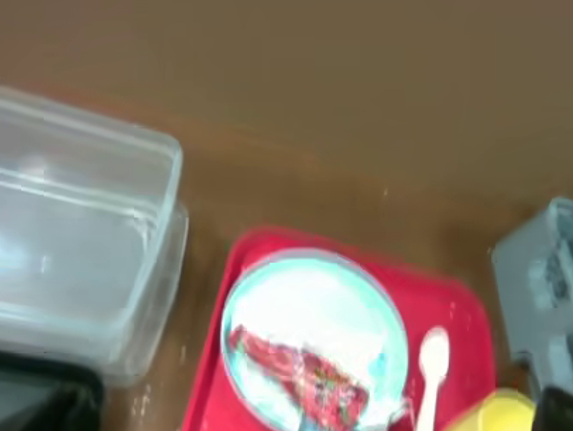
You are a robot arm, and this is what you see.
Horizontally, the white spoon seen at (435, 344) is offset from the gripper to the right.
The along-axis distance from the fingertips to the white spoon seen at (435, 344) works out to 31.9 centimetres.
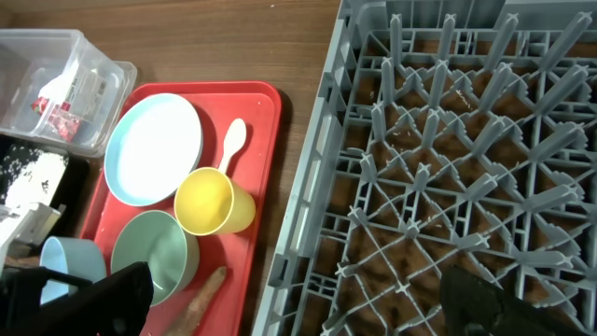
Horizontally, the pale green bowl seen at (154, 242) is offset from the gripper to the left.
The along-axis distance from the fingertips to the white spoon seen at (235, 139) works out to 33.7 centimetres.
